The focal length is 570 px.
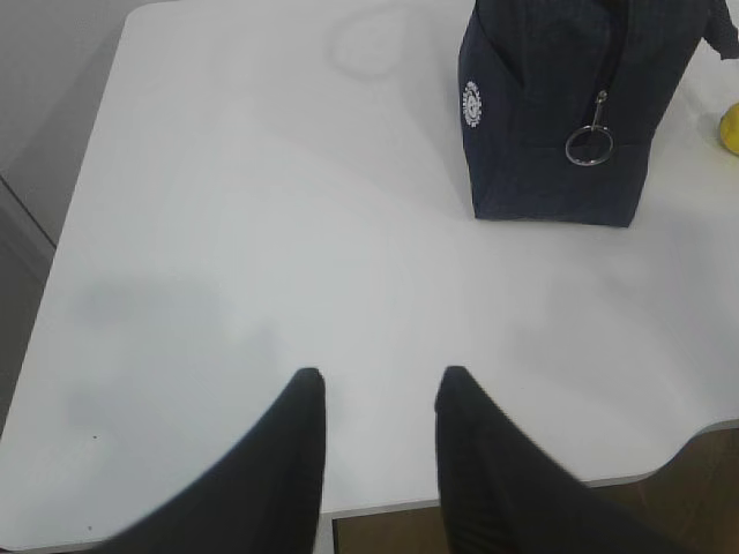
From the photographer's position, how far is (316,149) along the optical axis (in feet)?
1.65

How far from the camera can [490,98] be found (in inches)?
15.81

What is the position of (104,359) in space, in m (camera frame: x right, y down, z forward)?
(-0.185, 0.071, 0.399)

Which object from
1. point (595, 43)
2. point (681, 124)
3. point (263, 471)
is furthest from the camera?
point (681, 124)

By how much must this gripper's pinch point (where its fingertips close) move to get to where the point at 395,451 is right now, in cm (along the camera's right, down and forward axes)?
(1.3, 8.4, 23.2)

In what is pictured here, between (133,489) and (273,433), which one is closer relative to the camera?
(273,433)

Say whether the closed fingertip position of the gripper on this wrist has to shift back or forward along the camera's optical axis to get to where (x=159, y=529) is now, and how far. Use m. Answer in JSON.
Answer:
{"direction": "back", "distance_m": 0.054}

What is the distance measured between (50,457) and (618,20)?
1.432 feet

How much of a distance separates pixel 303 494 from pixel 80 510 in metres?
0.32

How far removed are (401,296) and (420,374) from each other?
6.2 cm

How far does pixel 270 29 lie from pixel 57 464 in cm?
45.4

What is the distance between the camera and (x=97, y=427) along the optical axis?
37.2cm

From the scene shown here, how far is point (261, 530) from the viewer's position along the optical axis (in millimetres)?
65

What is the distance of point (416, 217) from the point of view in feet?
1.49

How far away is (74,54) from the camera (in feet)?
2.12

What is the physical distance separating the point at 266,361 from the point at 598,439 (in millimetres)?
218

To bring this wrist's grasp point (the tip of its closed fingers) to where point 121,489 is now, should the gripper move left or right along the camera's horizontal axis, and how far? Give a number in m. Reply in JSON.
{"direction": "left", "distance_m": 0.153}

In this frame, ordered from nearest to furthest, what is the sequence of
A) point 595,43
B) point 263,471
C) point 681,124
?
point 263,471, point 595,43, point 681,124

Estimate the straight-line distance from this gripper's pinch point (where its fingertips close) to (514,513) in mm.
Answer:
53

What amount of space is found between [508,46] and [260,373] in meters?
0.27

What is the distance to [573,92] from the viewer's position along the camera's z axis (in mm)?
358

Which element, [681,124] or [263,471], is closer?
[263,471]

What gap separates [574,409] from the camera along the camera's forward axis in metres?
0.36

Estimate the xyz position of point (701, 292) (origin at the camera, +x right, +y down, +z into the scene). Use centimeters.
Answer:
(23.3, 2.4, 40.2)

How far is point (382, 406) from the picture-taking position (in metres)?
0.37

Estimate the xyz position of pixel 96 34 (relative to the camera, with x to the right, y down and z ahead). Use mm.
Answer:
(-304, -250, 639)
